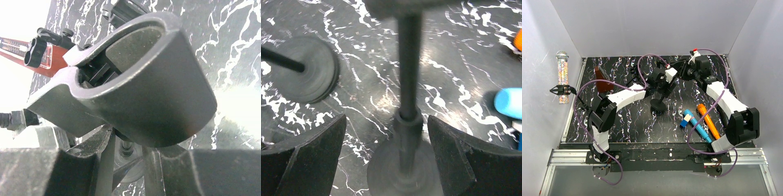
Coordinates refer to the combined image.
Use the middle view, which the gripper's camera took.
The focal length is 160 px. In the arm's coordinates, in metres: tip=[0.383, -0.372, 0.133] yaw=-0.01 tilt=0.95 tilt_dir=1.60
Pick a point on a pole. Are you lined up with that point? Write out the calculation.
Pole: pixel (408, 73)
Going straight down, the gripper lands at: (390, 115)
Error right in the picture ≈ 0.016 m
Error up in the picture ≈ 0.025 m
Picture right, in the arm's axes = (cos(yaw), sin(yaw)) = (cos(-0.01), sin(-0.01)) = (1.000, -0.010)
Picture up, in the arm's axes = (-sin(yaw), cos(yaw)) = (0.010, 1.000)
Move = error right × picture right + error up × picture up = 0.016 × (1.000, -0.010) + 0.025 × (0.010, 1.000) = (0.016, 0.025) m
Goal = tip + move = (0.383, -0.372) + (0.016, 0.025) = (0.399, -0.347) m
Distance to move = √(0.016² + 0.025²) = 0.030 m
Lined up (within 0.02 m)? 0.030 ≥ 0.02, so no
